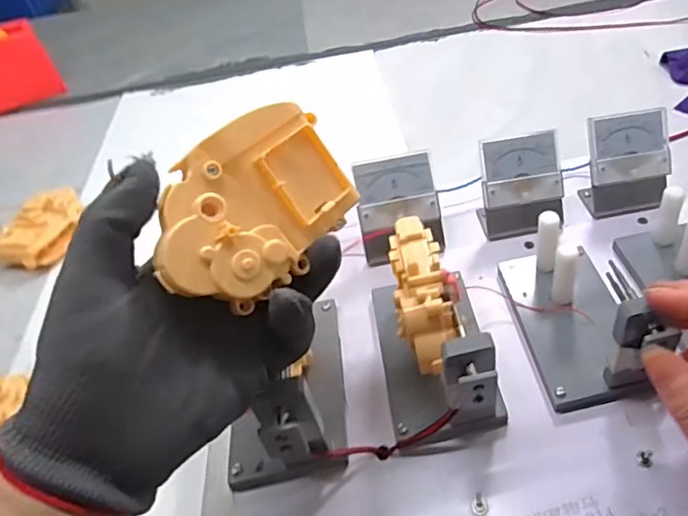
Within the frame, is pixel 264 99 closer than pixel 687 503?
No

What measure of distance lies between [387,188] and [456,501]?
0.220m

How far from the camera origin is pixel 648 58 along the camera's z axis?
720mm

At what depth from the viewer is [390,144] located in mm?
672

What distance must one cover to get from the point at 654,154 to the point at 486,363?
0.850 ft

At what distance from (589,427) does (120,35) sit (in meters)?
1.066

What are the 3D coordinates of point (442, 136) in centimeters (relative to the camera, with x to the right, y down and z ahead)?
(12.9, -15.8, 68.1)

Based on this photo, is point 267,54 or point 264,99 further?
point 267,54

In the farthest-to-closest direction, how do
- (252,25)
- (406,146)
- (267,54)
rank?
(252,25) > (267,54) > (406,146)

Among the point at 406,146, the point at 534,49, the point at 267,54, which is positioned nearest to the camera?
the point at 406,146

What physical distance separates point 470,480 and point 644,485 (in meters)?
0.096

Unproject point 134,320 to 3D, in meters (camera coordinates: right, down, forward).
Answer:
(-0.080, 0.023, 0.235)

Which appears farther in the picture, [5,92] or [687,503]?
[5,92]

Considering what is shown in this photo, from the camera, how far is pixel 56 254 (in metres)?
0.610

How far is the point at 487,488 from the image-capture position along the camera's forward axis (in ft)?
1.031

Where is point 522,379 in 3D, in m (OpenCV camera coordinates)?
(0.118, 0.078, 0.352)

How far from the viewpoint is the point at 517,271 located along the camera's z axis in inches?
15.75

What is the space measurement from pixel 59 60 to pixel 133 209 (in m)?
0.900

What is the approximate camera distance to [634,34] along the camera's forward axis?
30.78 inches

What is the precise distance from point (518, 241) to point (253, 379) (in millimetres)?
258

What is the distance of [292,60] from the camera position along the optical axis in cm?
88.1

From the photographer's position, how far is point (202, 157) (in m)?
0.249

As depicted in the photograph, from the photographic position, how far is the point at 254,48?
3.069ft
